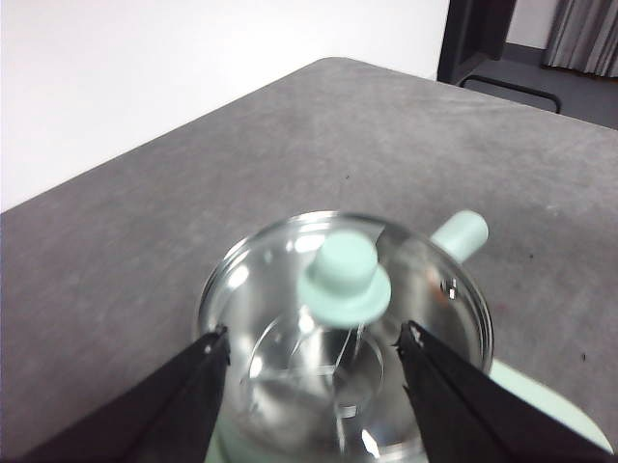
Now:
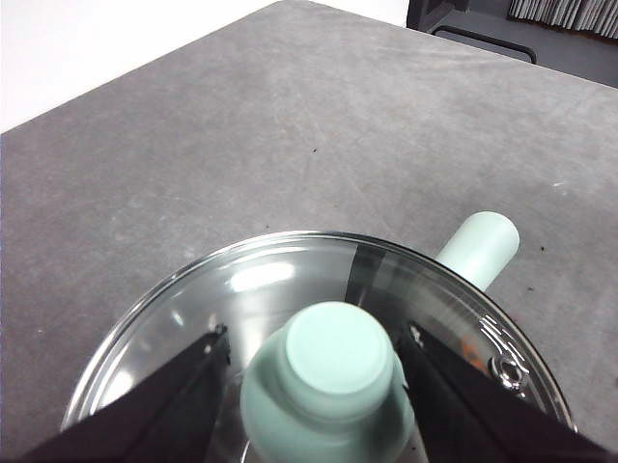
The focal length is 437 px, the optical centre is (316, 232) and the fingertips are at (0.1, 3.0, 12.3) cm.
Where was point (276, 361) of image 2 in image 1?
[316, 261]
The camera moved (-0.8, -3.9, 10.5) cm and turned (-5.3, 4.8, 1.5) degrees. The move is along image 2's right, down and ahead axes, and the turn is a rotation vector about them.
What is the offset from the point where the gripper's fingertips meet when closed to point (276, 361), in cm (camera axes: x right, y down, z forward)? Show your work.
Match in image 1: (316, 261)
Lens distortion: small
Without the rotation = (316, 261) rotated by (5.3, -4.8, -1.5) degrees = (280, 221)
Parallax in y = 221 - 361 = -140 px
Pixels from centre = 221 - 232 = -11 px
Depth = (focal length * move down - pixels from centre * move ahead) / parallax = (437 * (-3.9) - (-11) * 10.5) / (-140) = (-1704.3 - (-115.5)) / (-140) = -1588.8 / (-140) = 11.3 cm
Right of the camera = (x - centre x) * depth / focal length = (276 - 316) * 11.3 / 437 = -1.0 cm
Down from the camera = (y - centre y) * depth / focal length = (361 - 232) * 11.3 / 437 = 3.3 cm
Offset = (right, down, depth) - fingertips = (-1.0, 3.3, 11.3) - (0.1, 3.0, 12.3) = (-1.1, 0.3, -1.0) cm
Between the fingers? yes
